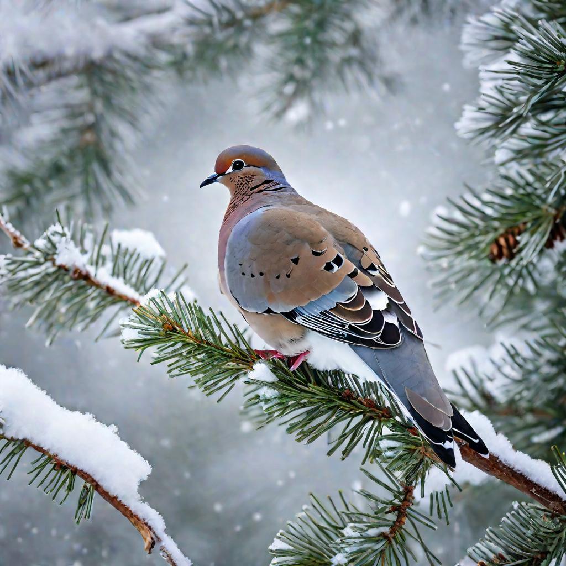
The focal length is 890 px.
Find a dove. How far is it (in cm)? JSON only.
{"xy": [325, 292], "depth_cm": 58.3}
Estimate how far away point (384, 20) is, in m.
0.924
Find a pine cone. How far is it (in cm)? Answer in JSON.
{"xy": [506, 243], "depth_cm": 65.1}
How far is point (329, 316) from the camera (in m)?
0.574
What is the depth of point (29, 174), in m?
0.831
